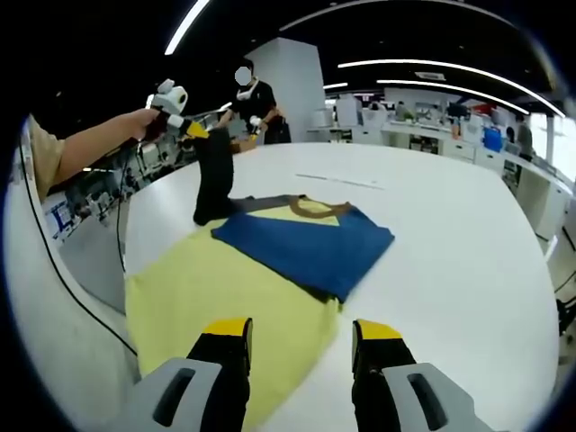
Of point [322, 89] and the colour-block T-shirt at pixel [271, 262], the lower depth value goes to the colour-block T-shirt at pixel [271, 262].
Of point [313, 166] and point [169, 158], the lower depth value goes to point [313, 166].
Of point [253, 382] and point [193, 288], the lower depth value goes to point [253, 382].
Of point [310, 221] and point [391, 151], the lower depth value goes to point [310, 221].
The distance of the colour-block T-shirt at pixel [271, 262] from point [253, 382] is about 164 mm.
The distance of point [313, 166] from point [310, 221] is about 383 mm.
